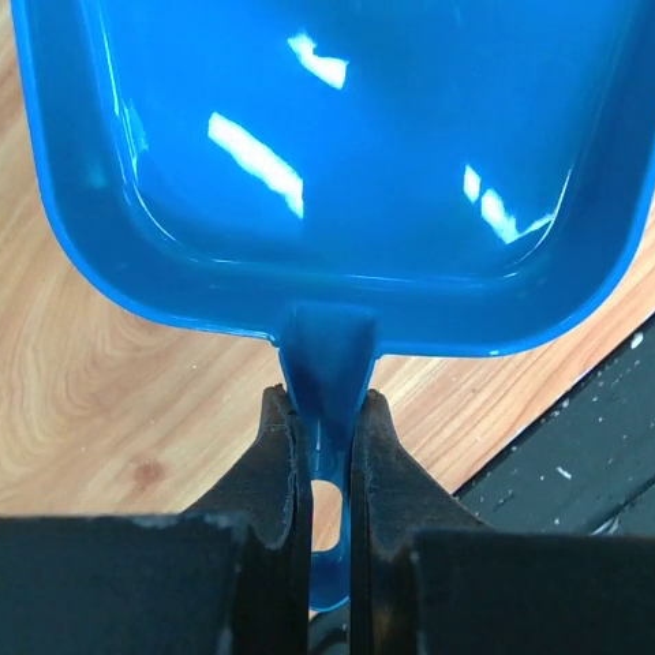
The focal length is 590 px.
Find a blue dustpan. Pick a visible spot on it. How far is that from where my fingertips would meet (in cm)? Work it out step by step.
Where the fingertips would meet: pixel (334, 402), depth ≈ 14.9 cm
Blue dustpan: pixel (347, 176), depth ≈ 13.0 cm
Ahead = object depth − fingertip depth = 13.0 − 14.9 = -1.9 cm
Right of the fingertips ≈ 0.3 cm
Down from the fingertips ≈ -5.2 cm
Distance = √(ahead² + right² + down²) = √((-1.9)² + 0.3² + (-5.2)²) = 5.5 cm
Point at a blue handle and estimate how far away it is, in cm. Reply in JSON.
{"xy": [326, 344], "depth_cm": 12.7}
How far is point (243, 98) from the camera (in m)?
0.125
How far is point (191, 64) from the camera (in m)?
0.123
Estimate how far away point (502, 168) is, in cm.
12.5
